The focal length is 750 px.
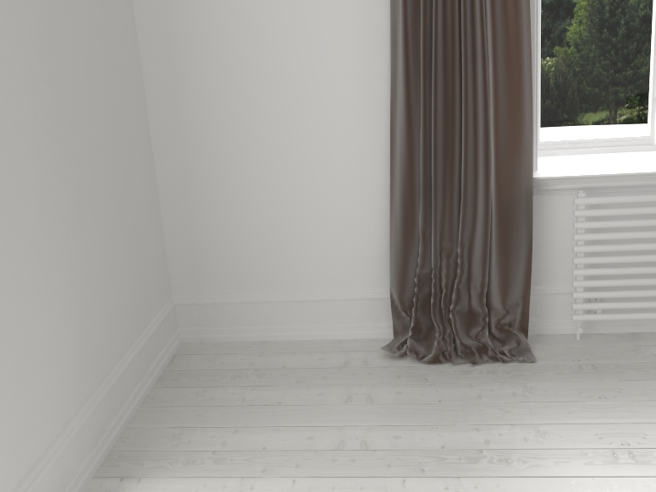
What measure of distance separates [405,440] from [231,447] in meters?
0.56

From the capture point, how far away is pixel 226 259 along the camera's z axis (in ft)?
10.4

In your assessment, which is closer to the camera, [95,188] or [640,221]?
[95,188]

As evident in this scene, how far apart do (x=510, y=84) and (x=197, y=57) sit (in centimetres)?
120

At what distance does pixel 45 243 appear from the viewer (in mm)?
2128

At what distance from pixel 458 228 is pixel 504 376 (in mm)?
585

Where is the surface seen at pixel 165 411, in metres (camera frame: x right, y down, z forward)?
(-0.58, 0.59, 2.71)

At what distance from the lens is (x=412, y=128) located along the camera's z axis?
2.81 metres

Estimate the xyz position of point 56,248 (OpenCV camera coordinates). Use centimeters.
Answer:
(-80, 1, 219)

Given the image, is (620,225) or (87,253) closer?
(87,253)

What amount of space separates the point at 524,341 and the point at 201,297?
4.40 feet

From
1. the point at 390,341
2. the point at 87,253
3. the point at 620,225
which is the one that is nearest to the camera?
the point at 87,253

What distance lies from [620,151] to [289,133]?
1416 millimetres

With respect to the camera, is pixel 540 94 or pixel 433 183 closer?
pixel 433 183

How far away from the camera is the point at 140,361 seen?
282 cm

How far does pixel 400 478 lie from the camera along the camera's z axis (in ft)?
7.32

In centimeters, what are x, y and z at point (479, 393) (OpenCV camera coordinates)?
(54, 52, 267)

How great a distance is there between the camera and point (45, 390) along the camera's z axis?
2105 mm

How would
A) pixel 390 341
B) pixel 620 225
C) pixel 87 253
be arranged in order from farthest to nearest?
pixel 390 341, pixel 620 225, pixel 87 253

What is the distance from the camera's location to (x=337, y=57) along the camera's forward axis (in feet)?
9.41

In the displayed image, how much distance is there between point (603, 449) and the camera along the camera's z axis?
90.5 inches

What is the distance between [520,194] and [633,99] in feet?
2.57

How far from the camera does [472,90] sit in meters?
2.74
